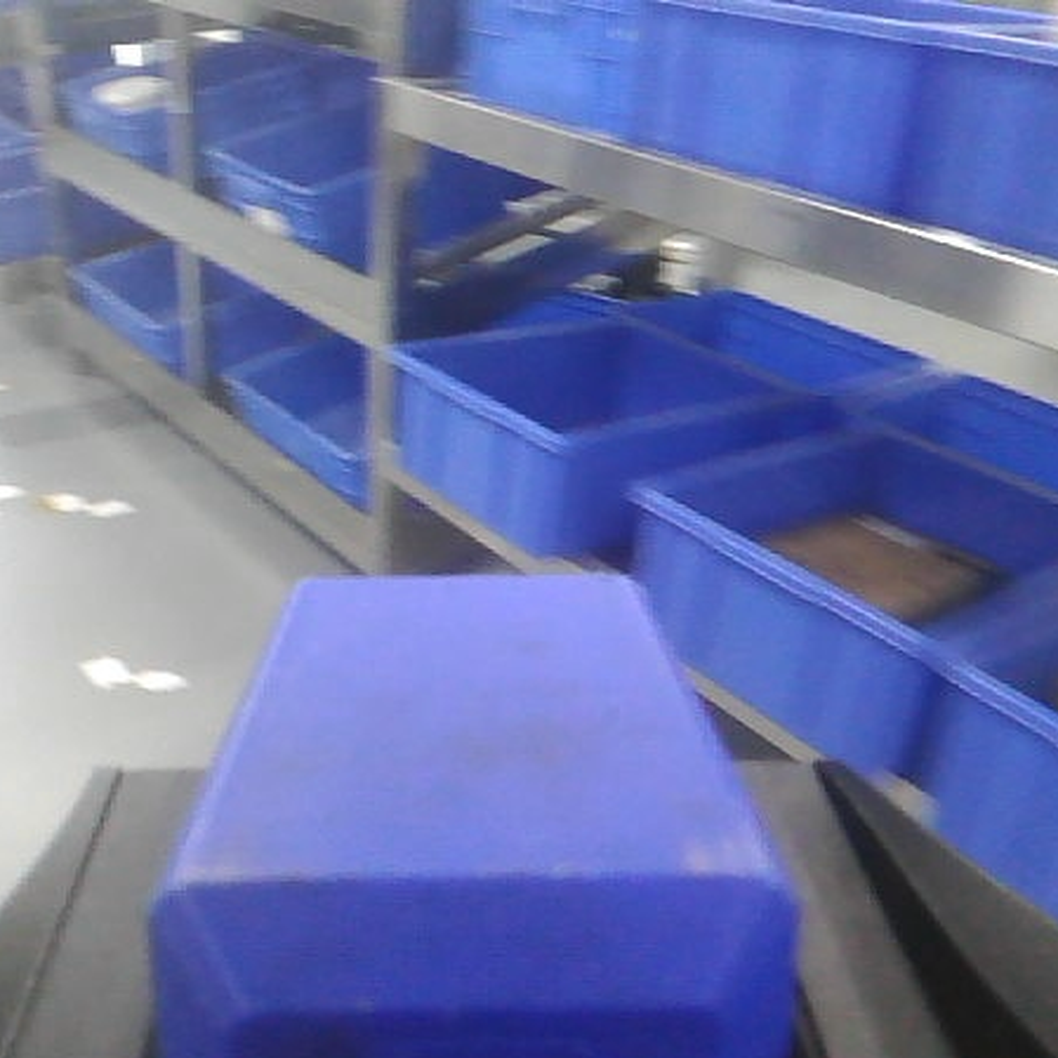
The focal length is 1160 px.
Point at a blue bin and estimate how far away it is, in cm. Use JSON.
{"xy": [477, 894], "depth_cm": 7.4}
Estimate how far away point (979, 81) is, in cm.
99.7
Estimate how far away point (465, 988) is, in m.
0.071
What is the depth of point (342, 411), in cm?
222.0
